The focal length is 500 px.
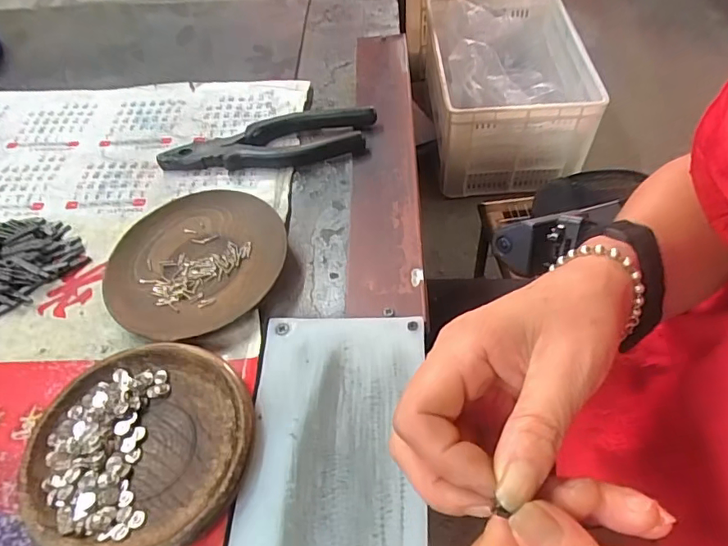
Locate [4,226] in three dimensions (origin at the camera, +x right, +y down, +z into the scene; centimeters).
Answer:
(-26.0, -3.4, 37.7)

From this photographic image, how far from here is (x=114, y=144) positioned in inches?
17.16

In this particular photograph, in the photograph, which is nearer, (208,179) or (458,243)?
(208,179)

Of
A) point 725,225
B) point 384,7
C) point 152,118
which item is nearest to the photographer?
point 725,225

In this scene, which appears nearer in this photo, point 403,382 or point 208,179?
point 403,382

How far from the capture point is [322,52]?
0.50 meters

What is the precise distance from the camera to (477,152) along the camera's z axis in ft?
3.69

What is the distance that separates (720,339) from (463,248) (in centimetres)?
82.2

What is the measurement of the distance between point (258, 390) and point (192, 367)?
0.138ft

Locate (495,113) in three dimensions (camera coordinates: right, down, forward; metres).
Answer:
(0.279, -0.336, 1.039)

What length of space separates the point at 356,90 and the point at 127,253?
23.6 cm

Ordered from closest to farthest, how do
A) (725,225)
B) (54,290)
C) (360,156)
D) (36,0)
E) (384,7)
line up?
(725,225), (54,290), (360,156), (384,7), (36,0)

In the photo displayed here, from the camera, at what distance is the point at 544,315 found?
201mm

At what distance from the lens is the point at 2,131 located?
460 millimetres

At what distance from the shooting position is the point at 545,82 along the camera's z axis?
114.0cm

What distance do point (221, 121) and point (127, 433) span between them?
0.27 m

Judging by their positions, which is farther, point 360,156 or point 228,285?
point 360,156

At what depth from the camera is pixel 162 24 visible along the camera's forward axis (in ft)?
1.82

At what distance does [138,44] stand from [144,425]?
16.44 inches

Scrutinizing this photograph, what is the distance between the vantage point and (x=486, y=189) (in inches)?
48.09

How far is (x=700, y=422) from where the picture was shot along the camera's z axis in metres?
0.30

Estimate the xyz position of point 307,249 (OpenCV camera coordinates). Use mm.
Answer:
(-39, -16, 348)

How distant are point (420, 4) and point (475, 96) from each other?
0.47 meters
